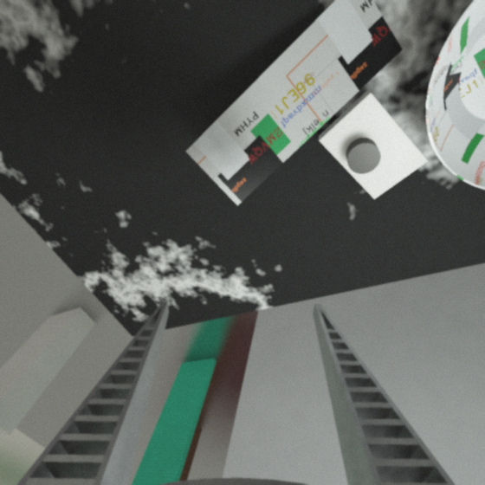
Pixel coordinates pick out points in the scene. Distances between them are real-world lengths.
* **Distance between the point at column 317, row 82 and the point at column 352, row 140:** 55 millimetres
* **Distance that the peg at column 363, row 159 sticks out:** 15 millimetres
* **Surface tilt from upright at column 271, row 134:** 66°
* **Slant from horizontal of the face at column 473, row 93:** 0°
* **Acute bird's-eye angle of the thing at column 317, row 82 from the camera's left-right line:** 44°
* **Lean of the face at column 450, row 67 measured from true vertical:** 36°
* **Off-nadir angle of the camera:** 36°
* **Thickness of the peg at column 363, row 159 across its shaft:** 25 millimetres
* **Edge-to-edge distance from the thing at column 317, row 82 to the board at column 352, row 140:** 7 millimetres
